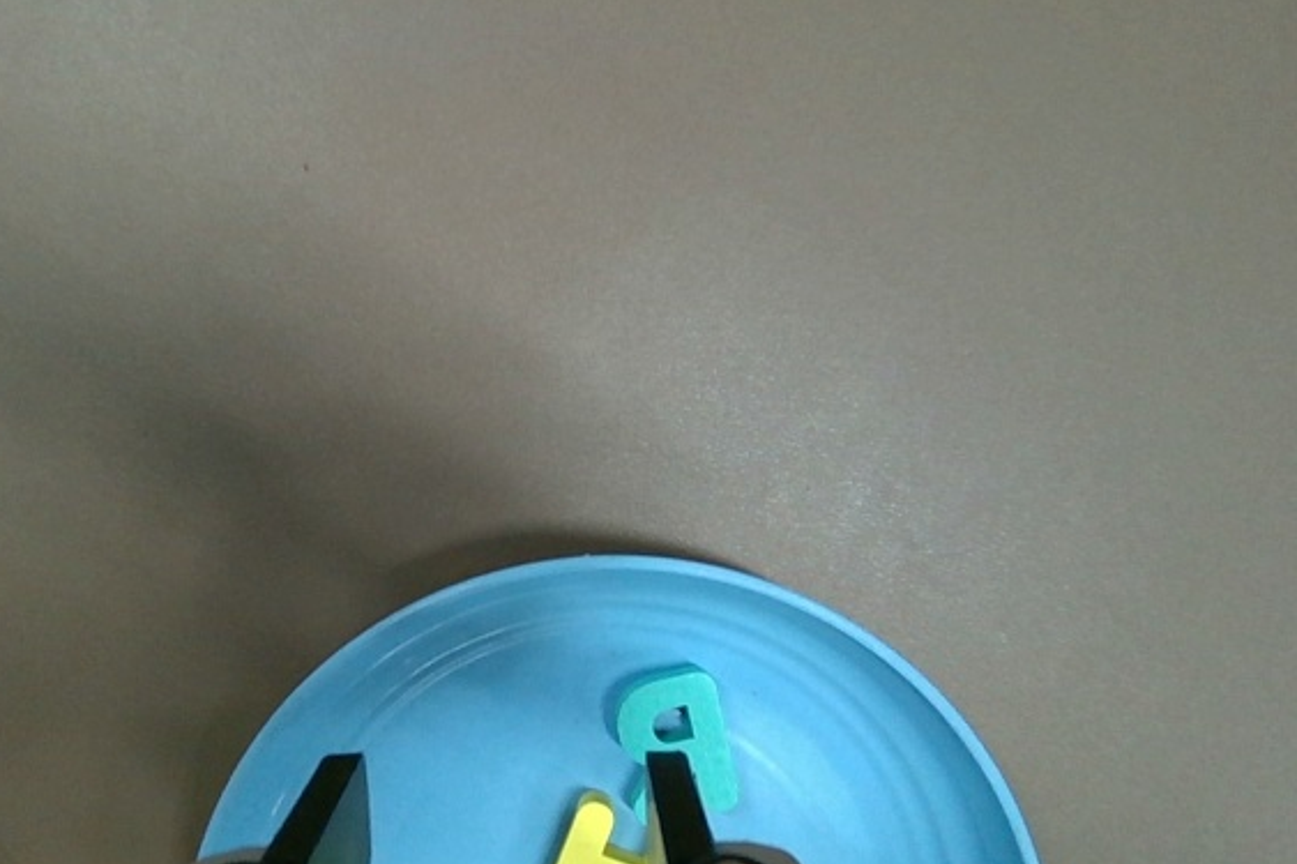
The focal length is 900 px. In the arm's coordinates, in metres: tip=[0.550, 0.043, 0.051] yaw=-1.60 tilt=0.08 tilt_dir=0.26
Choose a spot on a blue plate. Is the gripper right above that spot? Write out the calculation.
Blue plate: at (475, 701)
Going straight down, the gripper lands at: (522, 710)
Offset right in the image ~ -0.011 m
Offset up in the image ~ 0.002 m
Image right, in the arm's axes = (cos(yaw), sin(yaw)) = (cos(-1.60), sin(-1.60)) = (-0.029, -1.000)
Image up, in the arm's axes = (-sin(yaw), cos(yaw)) = (1.000, -0.029)
Move = offset right * image right + offset up * image up = -0.011 * (-0.029, -1.000) + 0.002 * (1.000, -0.029) = (0.002, 0.011) m
Target = tip + move = (0.550, 0.043) + (0.002, 0.011) = (0.552, 0.054) m
Distance to move = sqrt(0.002**2 + 0.011**2) = 0.011 m
Lined up (within 0.02 m)? 0.011 < 0.02, so yes
